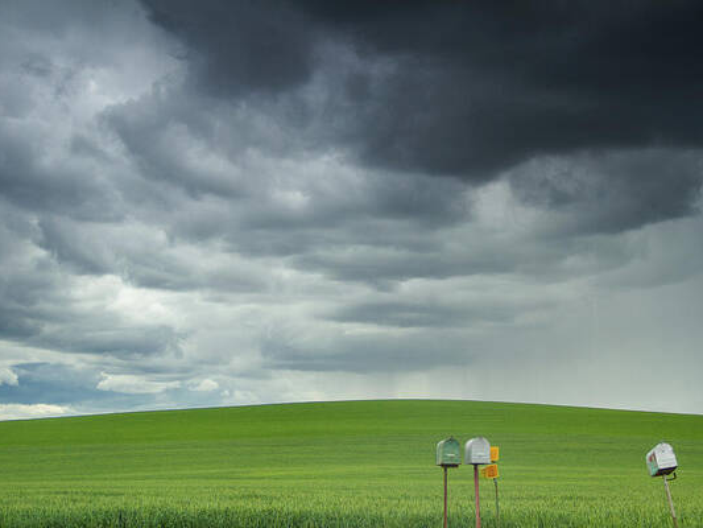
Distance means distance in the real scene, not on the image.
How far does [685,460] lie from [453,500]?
105ft

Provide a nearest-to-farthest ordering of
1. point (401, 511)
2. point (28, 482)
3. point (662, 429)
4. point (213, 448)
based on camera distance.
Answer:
point (401, 511)
point (28, 482)
point (213, 448)
point (662, 429)

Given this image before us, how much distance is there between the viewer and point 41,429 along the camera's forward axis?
74282mm

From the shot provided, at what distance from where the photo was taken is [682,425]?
231 ft

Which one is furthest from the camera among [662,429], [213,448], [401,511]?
[662,429]

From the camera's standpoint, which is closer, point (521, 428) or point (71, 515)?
point (71, 515)

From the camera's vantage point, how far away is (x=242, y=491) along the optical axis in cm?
2600

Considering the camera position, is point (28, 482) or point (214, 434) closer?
point (28, 482)

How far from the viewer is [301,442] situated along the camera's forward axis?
5649 centimetres

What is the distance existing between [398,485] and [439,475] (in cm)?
592

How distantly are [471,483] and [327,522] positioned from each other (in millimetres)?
17027

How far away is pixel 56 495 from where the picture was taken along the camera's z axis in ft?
82.0

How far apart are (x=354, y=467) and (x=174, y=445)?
2321cm

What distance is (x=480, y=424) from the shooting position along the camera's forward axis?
6653cm

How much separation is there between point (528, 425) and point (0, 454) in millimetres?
48034

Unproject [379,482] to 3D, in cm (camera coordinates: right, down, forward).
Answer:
(130, 1029, 3125)

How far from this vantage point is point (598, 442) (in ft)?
176

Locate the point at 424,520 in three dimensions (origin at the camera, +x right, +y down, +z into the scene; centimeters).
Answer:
(179, 634, 1642)

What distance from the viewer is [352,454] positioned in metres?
48.1

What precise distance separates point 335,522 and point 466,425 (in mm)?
51113

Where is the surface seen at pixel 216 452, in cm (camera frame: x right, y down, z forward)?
(-1057, 1480, 5201)

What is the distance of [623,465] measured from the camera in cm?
4197
